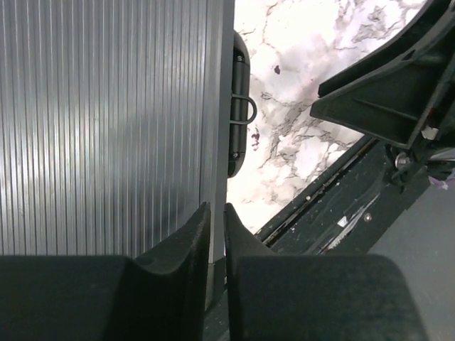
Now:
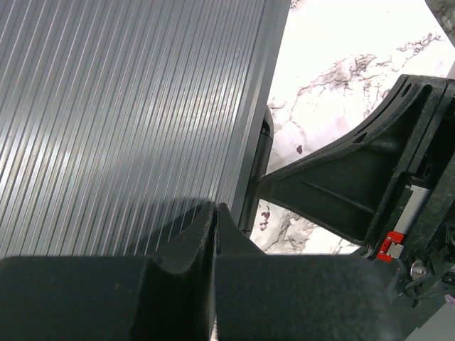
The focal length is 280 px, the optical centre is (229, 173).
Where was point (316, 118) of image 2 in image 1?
[289, 36]
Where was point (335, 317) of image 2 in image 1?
on the gripper
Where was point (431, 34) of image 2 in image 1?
out of view
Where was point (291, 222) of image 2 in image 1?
[279, 138]
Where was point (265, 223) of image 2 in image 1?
[256, 144]
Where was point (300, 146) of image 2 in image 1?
[277, 67]
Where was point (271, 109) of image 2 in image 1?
[243, 35]
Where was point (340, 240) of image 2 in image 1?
[329, 147]
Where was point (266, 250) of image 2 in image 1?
[261, 167]
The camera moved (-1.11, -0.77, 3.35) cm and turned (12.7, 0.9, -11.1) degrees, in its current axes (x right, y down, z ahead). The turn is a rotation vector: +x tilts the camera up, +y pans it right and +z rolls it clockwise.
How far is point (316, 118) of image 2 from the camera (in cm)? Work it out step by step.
In image 1: (289, 36)
Lens distortion: small
With the camera's turn undone = (289, 36) rotated by (-12.7, -0.9, 11.1) degrees = (298, 119)
Disparity in x = 298 − 316 = -18 px
Pixels from centre = 298 − 229 = 69 px
Depth = (focal length × move right − pixels from centre × move ahead) / disparity = (280 × (-1.11) − 69 × 3.35) / (-18) = (-310.8 − 231.15) / (-18) = -541.95 / (-18) = 30.1 cm
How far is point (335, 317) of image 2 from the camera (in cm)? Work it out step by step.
In image 1: it moves with the camera, so can't triangulate
Depth ≈ 3.0 cm
